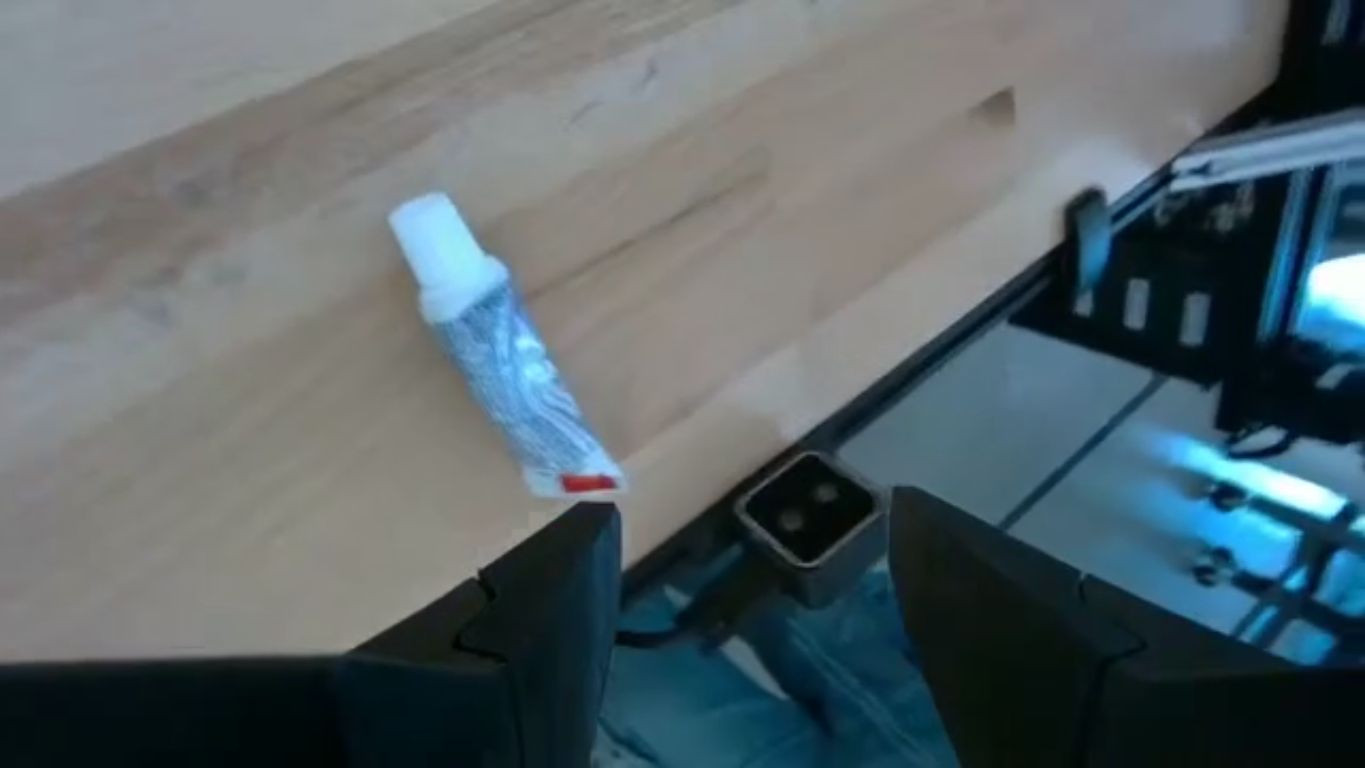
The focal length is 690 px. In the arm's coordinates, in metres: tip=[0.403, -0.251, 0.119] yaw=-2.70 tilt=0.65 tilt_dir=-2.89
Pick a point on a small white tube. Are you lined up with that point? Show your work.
Small white tube: at (476, 316)
Where the gripper would land, going straight down: (504, 329)
Error right in the image ≈ -0.006 m
Error up in the image ≈ 0.005 m
Image right, in the arm's axes = (cos(yaw), sin(yaw)) = (cos(-2.70), sin(-2.70)) = (-0.904, -0.427)
Image up, in the arm's axes = (-sin(yaw), cos(yaw)) = (0.427, -0.904)
Move = error right × image right + error up × image up = -0.006 × (-0.904, -0.427) + 0.005 × (0.427, -0.904) = (0.008, -0.002) m
Goal = tip + move = (0.403, -0.251) + (0.008, -0.002) = (0.411, -0.253) m
Length of the move = √(0.008² + (-0.002)²) = 0.008 m
Lined up (within 0.02 m)? 0.008 < 0.02, so yes
